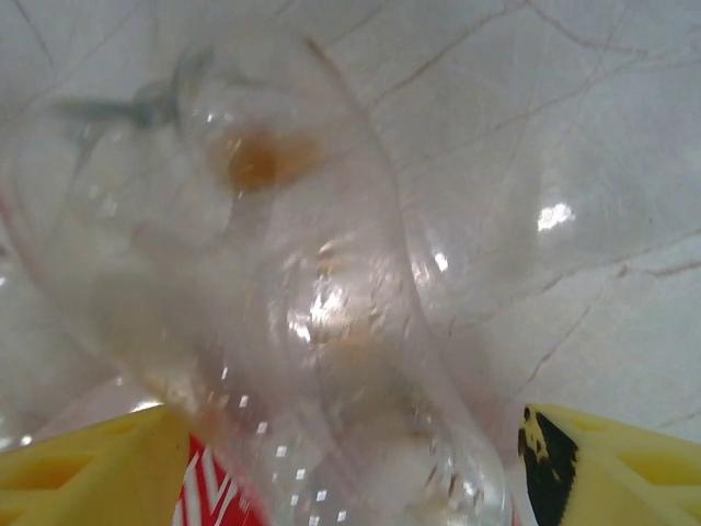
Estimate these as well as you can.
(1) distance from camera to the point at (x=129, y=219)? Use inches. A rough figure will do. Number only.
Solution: 5
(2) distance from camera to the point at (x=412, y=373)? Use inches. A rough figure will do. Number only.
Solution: 5
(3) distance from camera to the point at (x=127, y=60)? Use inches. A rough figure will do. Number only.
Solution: 4
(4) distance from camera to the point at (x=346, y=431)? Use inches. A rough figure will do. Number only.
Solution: 5
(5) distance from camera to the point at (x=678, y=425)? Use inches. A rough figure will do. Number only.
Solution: 5
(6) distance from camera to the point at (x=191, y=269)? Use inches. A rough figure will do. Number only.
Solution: 5
